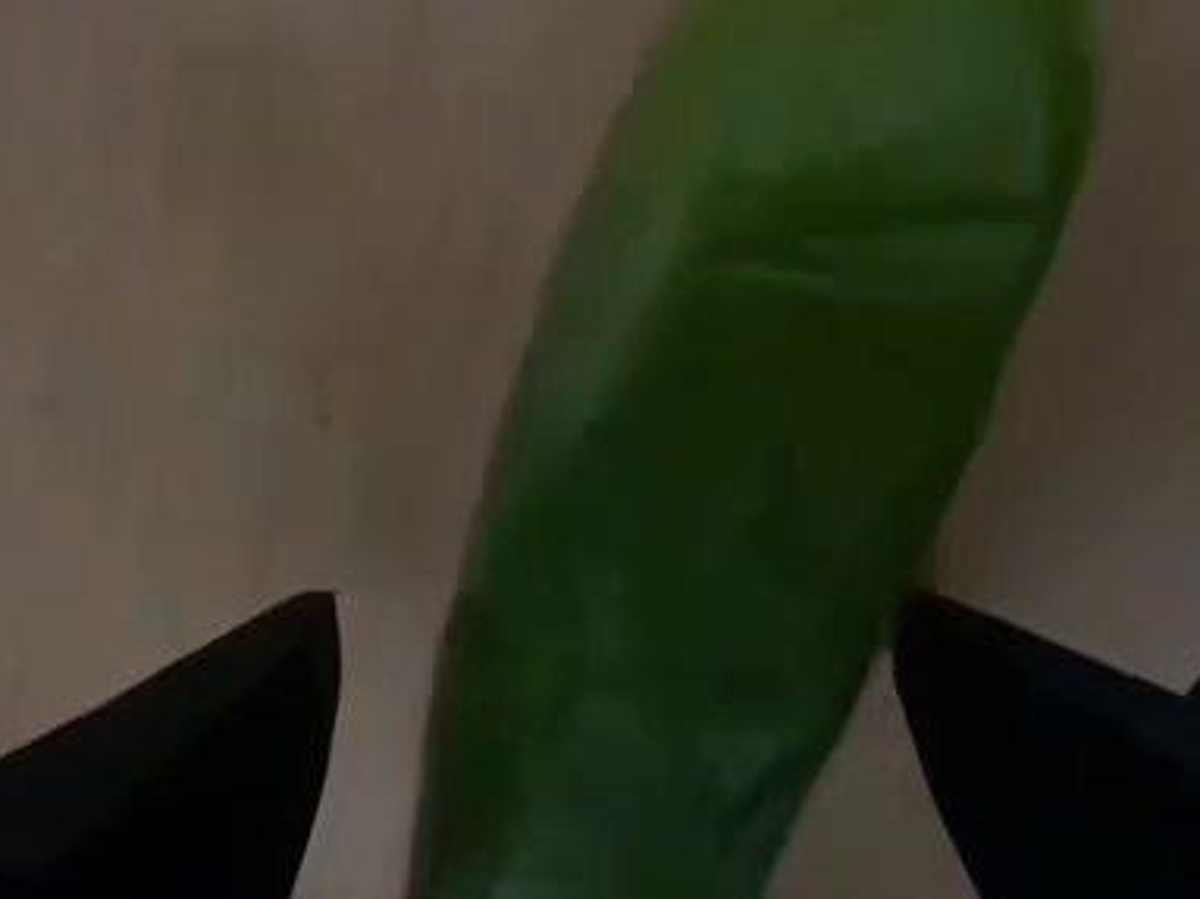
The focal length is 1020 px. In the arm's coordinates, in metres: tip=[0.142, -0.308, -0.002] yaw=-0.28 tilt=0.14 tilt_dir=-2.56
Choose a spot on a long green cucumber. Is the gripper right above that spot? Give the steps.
Long green cucumber: at (769, 458)
Where the gripper would land: (633, 643)
Gap right in the image ≈ 0.012 m
Gap up in the image ≈ 0.022 m
Image right, in the arm's axes = (cos(yaw), sin(yaw)) = (cos(-0.28), sin(-0.28)) = (0.961, -0.276)
Image up, in the arm's axes = (-sin(yaw), cos(yaw)) = (0.276, 0.961)
Move = gap right × image right + gap up × image up = 0.012 × (0.961, -0.276) + 0.022 × (0.276, 0.961) = (0.018, 0.018) m
Goal = tip + move = (0.142, -0.308) + (0.018, 0.018) = (0.160, -0.290) m
Length of the move = √(0.018² + 0.018²) = 0.025 m
Lined up (within 0.02 m)? 0.025 ≥ 0.02, so no
